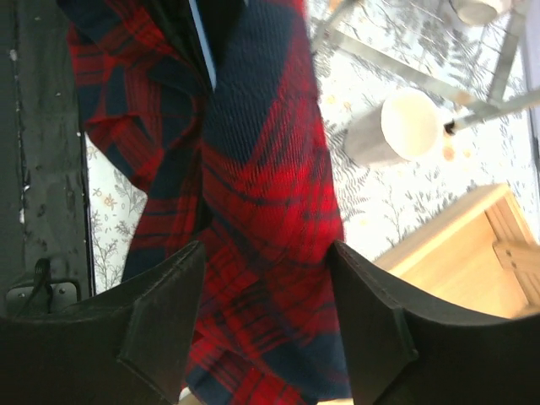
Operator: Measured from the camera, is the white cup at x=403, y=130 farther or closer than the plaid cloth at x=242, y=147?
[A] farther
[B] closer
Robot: A
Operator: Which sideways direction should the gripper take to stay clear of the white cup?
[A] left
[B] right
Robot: A
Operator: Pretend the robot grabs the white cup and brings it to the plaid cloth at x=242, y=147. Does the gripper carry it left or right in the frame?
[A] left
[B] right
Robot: A
